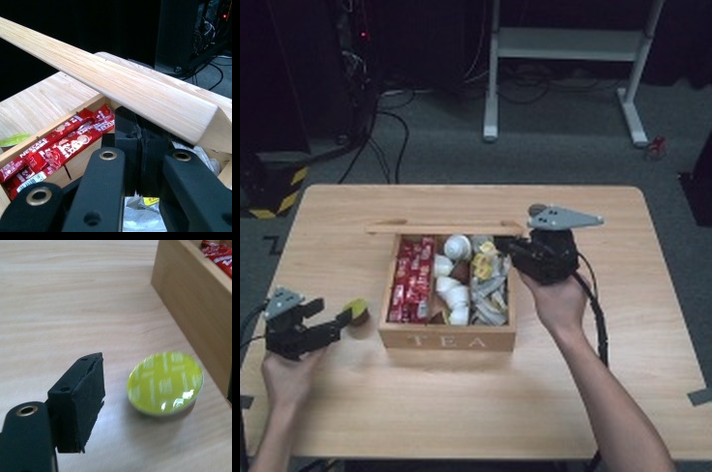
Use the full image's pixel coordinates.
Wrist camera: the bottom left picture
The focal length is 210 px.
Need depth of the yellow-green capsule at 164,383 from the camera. 14.1 centimetres
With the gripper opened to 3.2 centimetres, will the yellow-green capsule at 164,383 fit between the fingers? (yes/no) no
